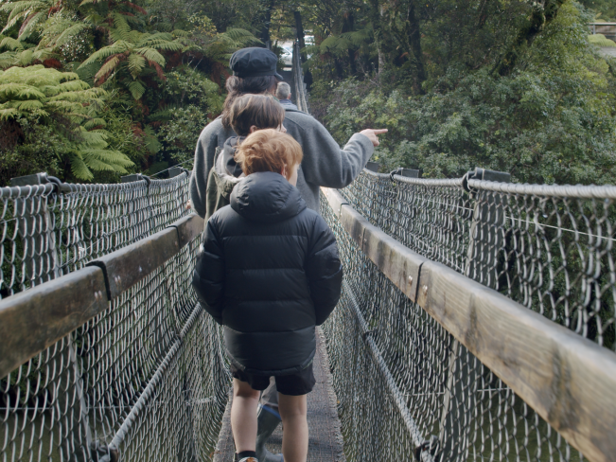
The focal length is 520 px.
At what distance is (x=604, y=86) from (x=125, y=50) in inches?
448

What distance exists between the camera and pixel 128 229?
190 centimetres

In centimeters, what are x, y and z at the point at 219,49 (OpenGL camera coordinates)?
(-199, 406, -1151)

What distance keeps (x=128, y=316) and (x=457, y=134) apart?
377 inches

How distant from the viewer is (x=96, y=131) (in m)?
8.06

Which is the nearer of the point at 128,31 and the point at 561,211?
the point at 561,211

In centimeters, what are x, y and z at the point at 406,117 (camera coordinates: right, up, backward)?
(214, 246, -1127)

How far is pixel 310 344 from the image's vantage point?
175 centimetres

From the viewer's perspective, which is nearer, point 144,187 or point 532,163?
point 144,187

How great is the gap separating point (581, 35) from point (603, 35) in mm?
8960

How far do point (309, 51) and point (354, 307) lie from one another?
650 inches

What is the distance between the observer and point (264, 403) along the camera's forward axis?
2.24m

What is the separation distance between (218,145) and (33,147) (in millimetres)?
5464

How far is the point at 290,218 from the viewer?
1.67 m

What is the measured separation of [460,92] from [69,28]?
792cm

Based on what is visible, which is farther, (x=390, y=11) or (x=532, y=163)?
(x=390, y=11)

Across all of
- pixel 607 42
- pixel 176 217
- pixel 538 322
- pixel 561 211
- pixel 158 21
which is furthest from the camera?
pixel 607 42

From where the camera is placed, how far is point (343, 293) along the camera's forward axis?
3.02m

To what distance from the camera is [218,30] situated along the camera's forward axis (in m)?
14.2

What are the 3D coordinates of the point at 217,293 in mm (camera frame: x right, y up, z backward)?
(-300, -205, -1695)

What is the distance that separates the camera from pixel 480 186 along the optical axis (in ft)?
3.72

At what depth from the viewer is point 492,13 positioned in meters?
11.6

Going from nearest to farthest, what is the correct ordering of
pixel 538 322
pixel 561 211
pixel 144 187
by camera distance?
pixel 538 322 → pixel 144 187 → pixel 561 211
